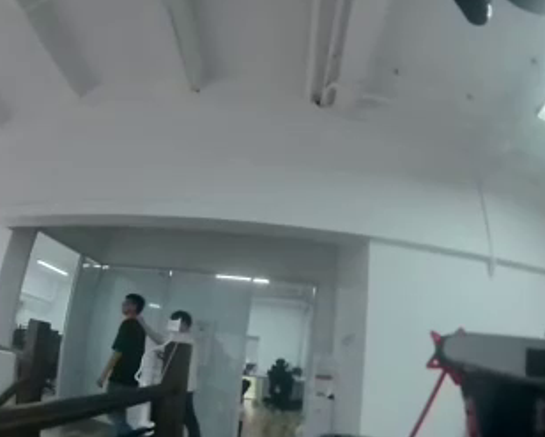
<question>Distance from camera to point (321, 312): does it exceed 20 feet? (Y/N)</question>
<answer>N</answer>
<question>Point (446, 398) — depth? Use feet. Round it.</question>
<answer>4</answer>
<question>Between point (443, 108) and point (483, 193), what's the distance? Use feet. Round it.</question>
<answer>3</answer>
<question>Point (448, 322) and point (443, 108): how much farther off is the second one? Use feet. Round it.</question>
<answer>2</answer>
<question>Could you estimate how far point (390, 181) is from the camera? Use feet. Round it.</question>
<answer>7</answer>
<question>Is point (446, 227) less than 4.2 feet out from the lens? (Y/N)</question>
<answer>N</answer>
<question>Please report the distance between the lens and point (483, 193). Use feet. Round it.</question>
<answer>7</answer>
